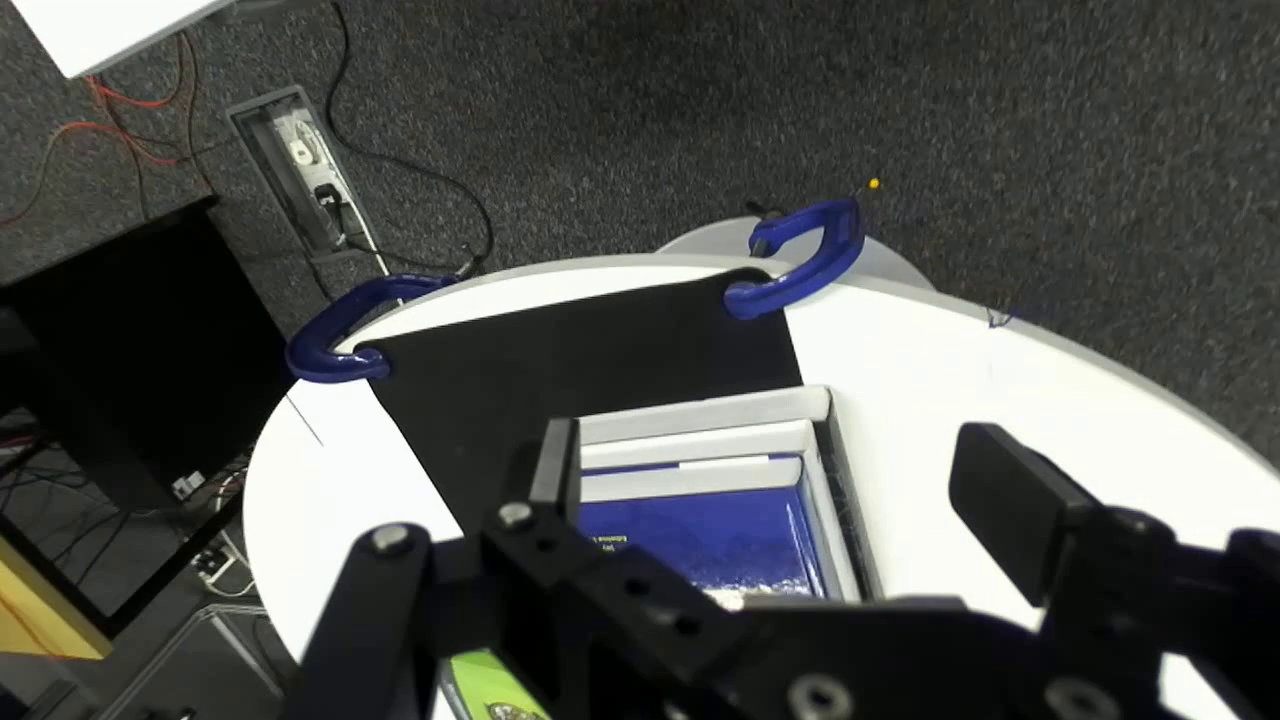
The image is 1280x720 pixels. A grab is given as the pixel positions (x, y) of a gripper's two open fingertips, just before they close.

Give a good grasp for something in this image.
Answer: [[763, 249], [776, 325]]

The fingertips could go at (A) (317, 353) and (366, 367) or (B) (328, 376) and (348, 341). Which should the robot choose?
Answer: B

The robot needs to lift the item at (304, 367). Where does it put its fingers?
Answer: [[300, 337], [377, 386]]

